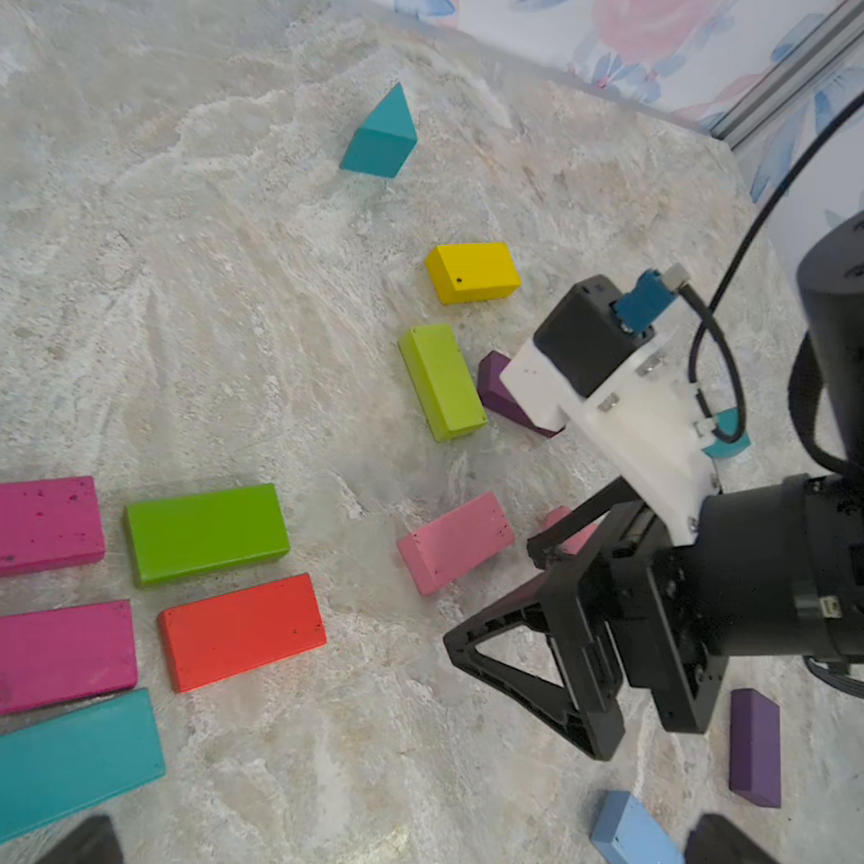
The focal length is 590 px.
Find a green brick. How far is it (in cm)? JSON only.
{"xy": [194, 534], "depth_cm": 23.4}
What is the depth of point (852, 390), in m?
0.15
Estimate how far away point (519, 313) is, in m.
0.40
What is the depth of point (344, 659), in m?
0.27
